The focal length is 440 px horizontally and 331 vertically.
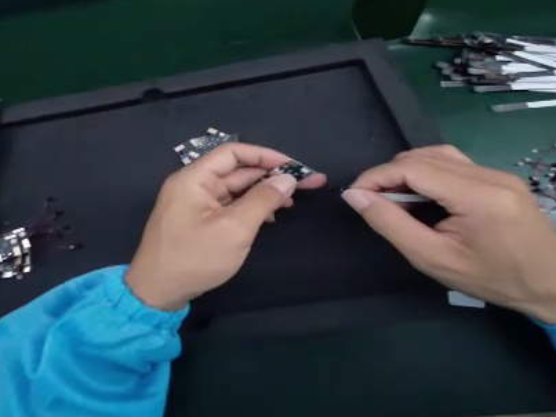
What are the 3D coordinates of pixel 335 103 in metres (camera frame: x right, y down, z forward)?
(0.050, -0.118, 0.368)

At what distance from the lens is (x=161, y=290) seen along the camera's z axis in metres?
0.250

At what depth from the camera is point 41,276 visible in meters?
0.341

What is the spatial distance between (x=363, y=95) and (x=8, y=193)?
1.075 ft

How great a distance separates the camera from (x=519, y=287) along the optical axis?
260 millimetres

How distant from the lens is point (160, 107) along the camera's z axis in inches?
14.44

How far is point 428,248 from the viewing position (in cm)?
25.6

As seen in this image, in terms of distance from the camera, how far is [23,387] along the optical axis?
0.256 metres

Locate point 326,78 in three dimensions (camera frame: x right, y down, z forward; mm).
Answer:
(45, -149, 369)

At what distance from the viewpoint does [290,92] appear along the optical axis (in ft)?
1.212

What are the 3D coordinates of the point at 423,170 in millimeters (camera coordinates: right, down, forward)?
(77, -29, 251)

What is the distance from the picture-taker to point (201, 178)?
0.259m

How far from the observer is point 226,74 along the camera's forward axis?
1.158 feet
